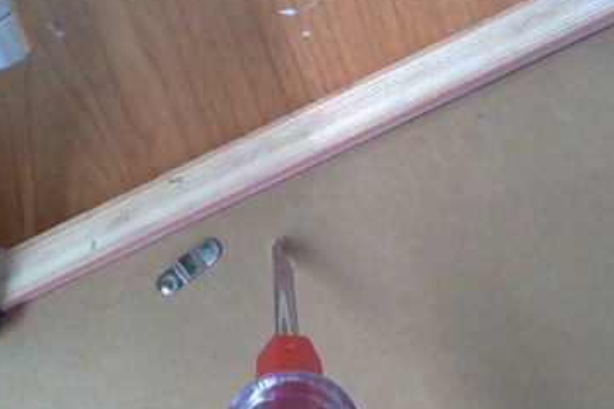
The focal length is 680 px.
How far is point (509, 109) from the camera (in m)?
0.22
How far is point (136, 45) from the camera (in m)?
0.23
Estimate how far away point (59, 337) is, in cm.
22.6
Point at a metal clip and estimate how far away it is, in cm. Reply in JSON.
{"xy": [191, 267], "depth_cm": 22.2}
